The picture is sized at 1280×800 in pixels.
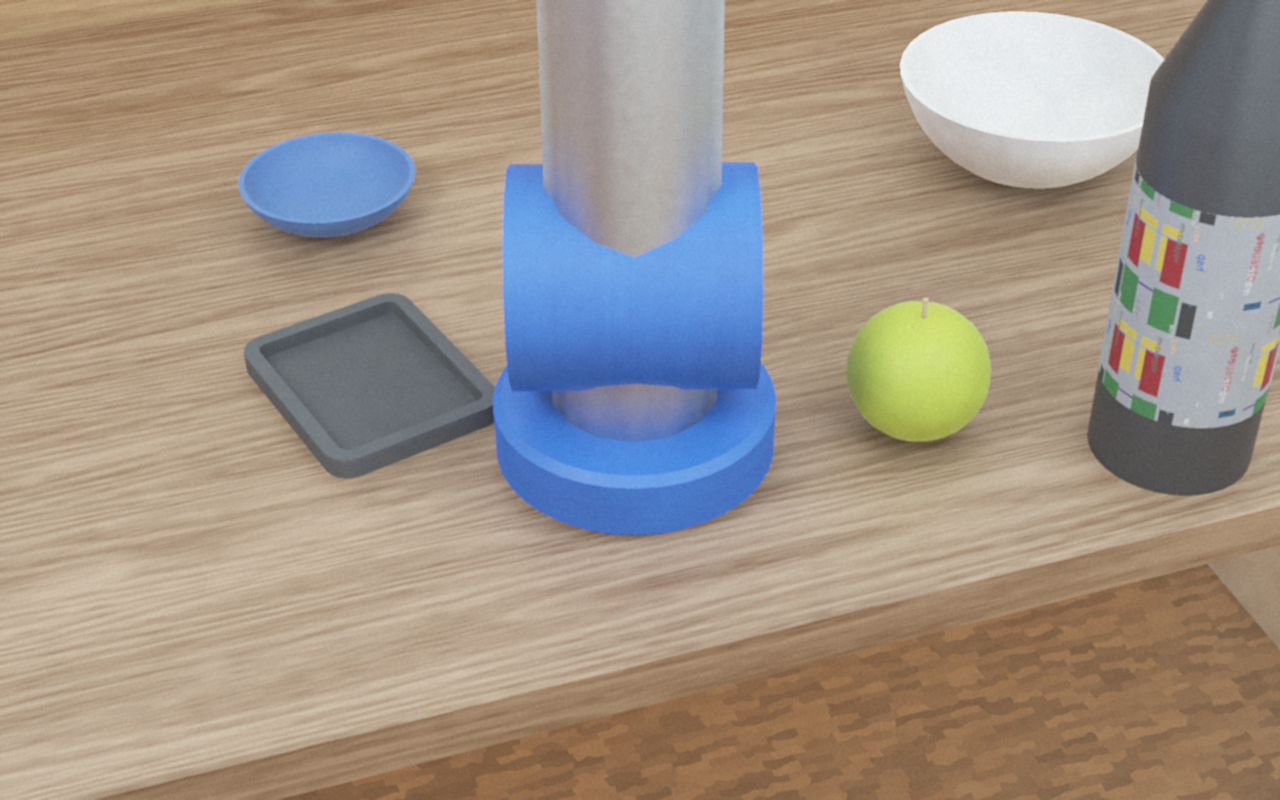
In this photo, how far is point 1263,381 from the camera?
0.833 m

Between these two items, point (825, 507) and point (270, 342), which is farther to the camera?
point (270, 342)

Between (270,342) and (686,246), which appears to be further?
(270,342)

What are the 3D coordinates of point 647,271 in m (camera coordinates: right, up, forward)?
(0.003, 0.054, 0.781)

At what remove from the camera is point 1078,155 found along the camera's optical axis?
1016 millimetres

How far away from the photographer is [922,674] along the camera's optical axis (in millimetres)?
1845

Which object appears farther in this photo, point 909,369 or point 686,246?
point 909,369

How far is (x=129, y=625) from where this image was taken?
31.42 inches

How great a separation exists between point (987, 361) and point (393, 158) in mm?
380

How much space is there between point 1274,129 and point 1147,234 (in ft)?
0.243

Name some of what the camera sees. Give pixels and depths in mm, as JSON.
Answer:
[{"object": "tray", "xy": [370, 384], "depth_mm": 926}]

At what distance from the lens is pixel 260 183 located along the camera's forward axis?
3.463 ft

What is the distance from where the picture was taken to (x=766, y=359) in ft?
3.101

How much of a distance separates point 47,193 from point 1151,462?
63.2 cm

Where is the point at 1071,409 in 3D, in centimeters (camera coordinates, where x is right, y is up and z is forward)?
(21.0, -0.5, 91.1)

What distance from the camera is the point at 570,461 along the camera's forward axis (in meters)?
0.828

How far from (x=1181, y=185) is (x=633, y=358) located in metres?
0.238

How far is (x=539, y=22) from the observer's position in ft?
2.472
